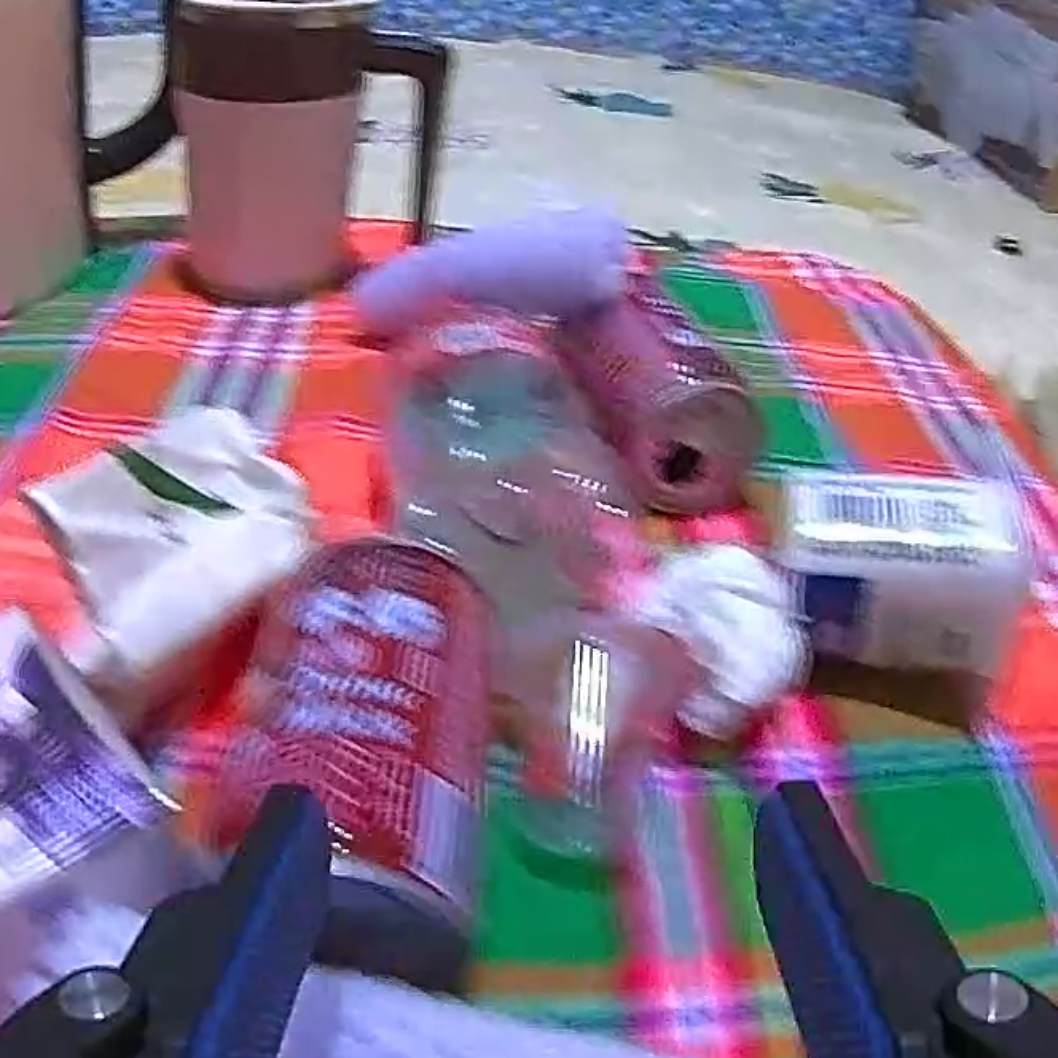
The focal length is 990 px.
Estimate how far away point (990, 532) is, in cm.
22.4
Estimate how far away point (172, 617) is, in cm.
20.4
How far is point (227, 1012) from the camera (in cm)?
7.9
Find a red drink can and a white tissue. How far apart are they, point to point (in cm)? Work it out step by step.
Red drink can: pixel (370, 665), depth ~ 17.4 cm
White tissue: pixel (724, 599), depth ~ 22.2 cm
Difference across the image ~ 7.3 cm
Depth difference = 22.2 - 17.4 = 4.8 cm
Total distance = sqrt(difference across the image**2 + depth difference**2) = sqrt(7.3**2 + 4.8**2) = 8.7 cm
